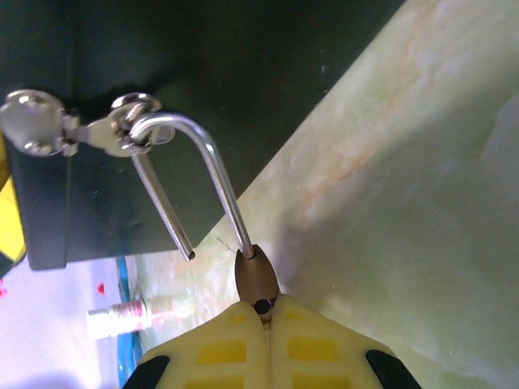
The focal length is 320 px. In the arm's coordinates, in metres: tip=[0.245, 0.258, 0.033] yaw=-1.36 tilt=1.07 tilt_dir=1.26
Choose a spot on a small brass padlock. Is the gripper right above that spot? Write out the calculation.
Small brass padlock: at (257, 279)
Where the gripper would land: (326, 303)
Error right in the picture ≈ -0.010 m
Error up in the picture ≈ 0.008 m
Picture right, in the arm's axes = (cos(yaw), sin(yaw)) = (cos(-1.36), sin(-1.36)) = (0.209, -0.978)
Picture up, in the arm's axes = (-sin(yaw), cos(yaw)) = (0.978, 0.209)
Move = error right · picture right + error up · picture up = -0.010 · (0.209, -0.978) + 0.008 · (0.978, 0.209) = (0.006, 0.011) m
Target = tip + move = (0.245, 0.258) + (0.006, 0.011) = (0.251, 0.269) m
Distance to move = √(0.006² + 0.011²) = 0.013 m
Lined up (within 0.02 m)? 0.013 < 0.02, so yes
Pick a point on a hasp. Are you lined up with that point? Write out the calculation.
Hasp: at (82, 130)
Where the gripper would land: (326, 303)
Error right in the picture ≈ -0.010 m
Error up in the picture ≈ 0.053 m
Picture right, in the arm's axes = (cos(yaw), sin(yaw)) = (cos(-1.36), sin(-1.36)) = (0.209, -0.978)
Picture up, in the arm's axes = (-sin(yaw), cos(yaw)) = (0.978, 0.209)
Move = error right · picture right + error up · picture up = -0.010 · (0.209, -0.978) + 0.053 · (0.978, 0.209) = (0.050, 0.021) m
Target = tip + move = (0.245, 0.258) + (0.050, 0.021) = (0.295, 0.279) m
Distance to move = √(0.050² + 0.021²) = 0.054 m
Lined up (within 0.02 m)? 0.054 ≥ 0.02, so no
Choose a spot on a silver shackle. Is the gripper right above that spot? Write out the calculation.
Silver shackle: at (212, 173)
Where the gripper would land: (326, 303)
Error right in the picture ≈ -0.006 m
Error up in the picture ≈ 0.042 m
Picture right, in the arm's axes = (cos(yaw), sin(yaw)) = (cos(-1.36), sin(-1.36)) = (0.209, -0.978)
Picture up, in the arm's axes = (-sin(yaw), cos(yaw)) = (0.978, 0.209)
Move = error right · picture right + error up · picture up = -0.006 · (0.209, -0.978) + 0.042 · (0.978, 0.209) = (0.040, 0.015) m
Target = tip + move = (0.245, 0.258) + (0.040, 0.015) = (0.285, 0.273) m
Distance to move = √(0.040² + 0.015²) = 0.043 m
Lined up (within 0.02 m)? 0.043 ≥ 0.02, so no
